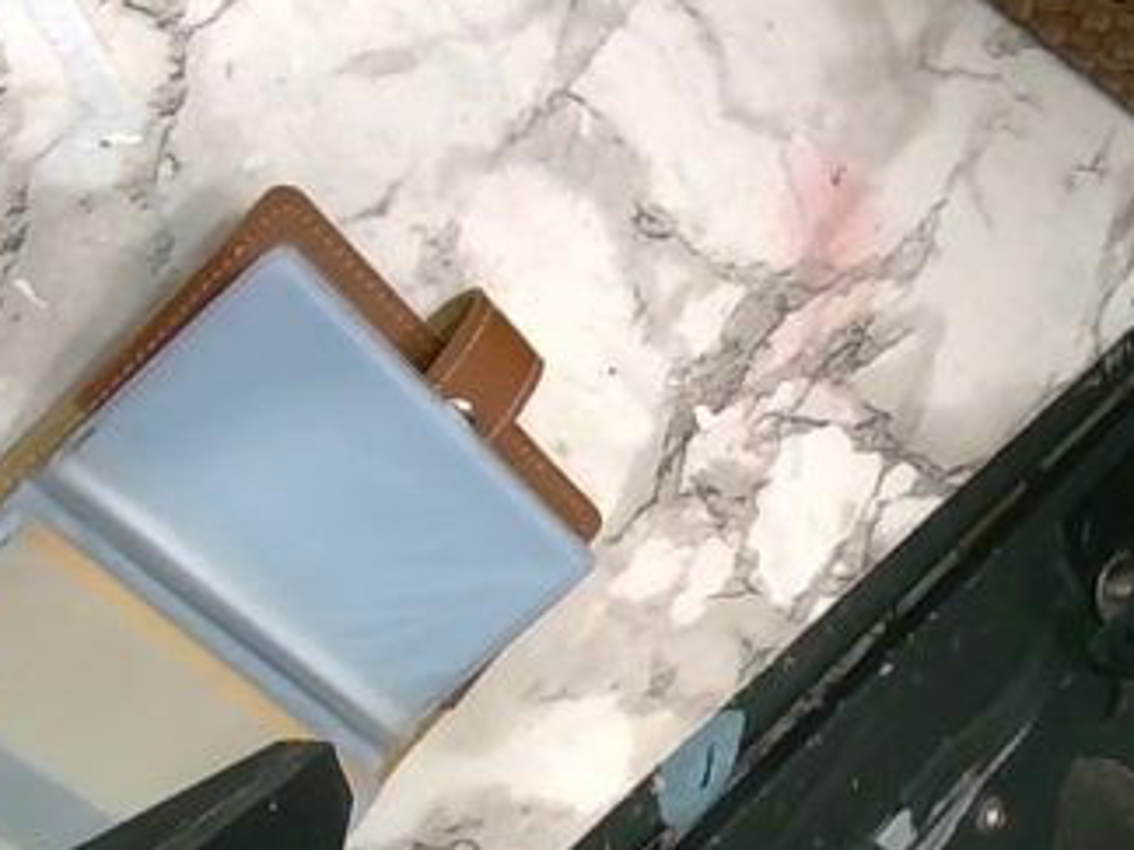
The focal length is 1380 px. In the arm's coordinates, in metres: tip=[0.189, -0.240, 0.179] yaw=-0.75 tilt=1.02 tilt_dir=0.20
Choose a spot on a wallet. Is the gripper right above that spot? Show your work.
Wallet: at (288, 519)
Spot straight below the gripper: (161, 658)
Error right in the picture: about 0.024 m
Error up in the picture: about 0.026 m
Picture right, in the arm's axes = (cos(yaw), sin(yaw)) = (cos(-0.75), sin(-0.75)) = (0.732, -0.682)
Picture up, in the arm's axes = (-sin(yaw), cos(yaw)) = (0.682, 0.732)
Move = error right * picture right + error up * picture up = 0.024 * (0.732, -0.682) + 0.026 * (0.682, 0.732) = (0.035, 0.003) m
Target = tip + move = (0.189, -0.240) + (0.035, 0.003) = (0.224, -0.237) m
Length of the move = sqrt(0.035^2 + 0.003^2) = 0.035 m
Lined up (within 0.02 m)? 0.035 >= 0.02, so no
